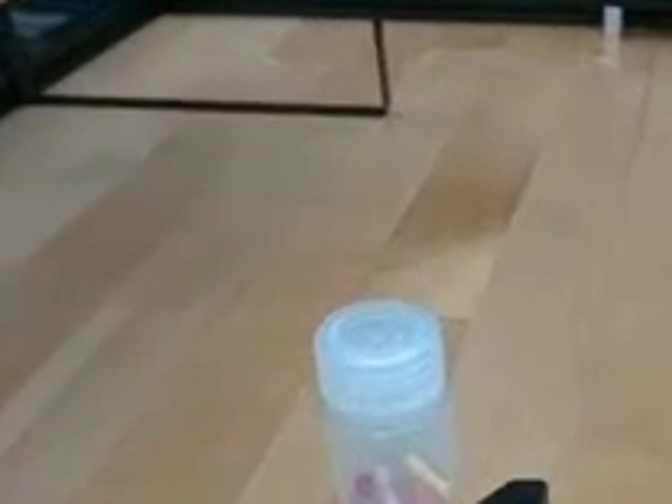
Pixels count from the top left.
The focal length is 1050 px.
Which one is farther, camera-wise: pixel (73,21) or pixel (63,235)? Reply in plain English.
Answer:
Seen from the camera, of pixel (73,21) and pixel (63,235) the further one is pixel (73,21).
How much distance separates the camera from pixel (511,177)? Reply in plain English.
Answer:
Pixel (511,177) sits 501 millimeters from the camera.
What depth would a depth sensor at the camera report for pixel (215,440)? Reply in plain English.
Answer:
The depth at pixel (215,440) is 348 millimeters.
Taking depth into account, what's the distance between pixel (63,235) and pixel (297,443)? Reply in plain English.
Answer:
The distance separating pixel (63,235) and pixel (297,443) is roughly 193 millimeters.
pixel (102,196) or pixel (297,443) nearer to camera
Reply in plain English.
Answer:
From the camera's viewpoint, the closer of pixel (102,196) and pixel (297,443) is pixel (297,443).
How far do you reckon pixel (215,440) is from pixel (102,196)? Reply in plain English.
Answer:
Straight-line distance, pixel (215,440) to pixel (102,196): 208 millimeters.
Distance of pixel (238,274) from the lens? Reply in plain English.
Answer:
In this image, the depth of pixel (238,274) is roughly 444 millimeters.
